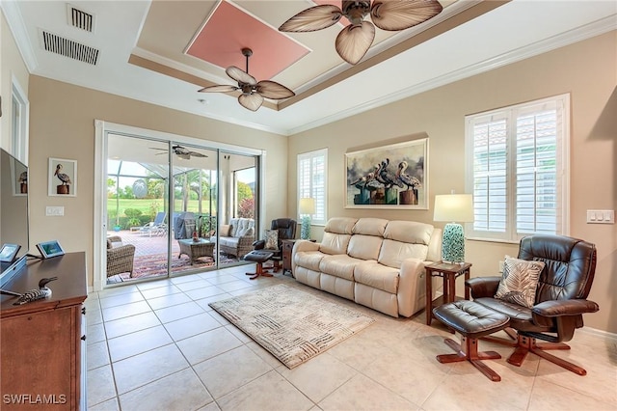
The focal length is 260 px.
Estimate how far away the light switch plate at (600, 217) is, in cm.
251.6
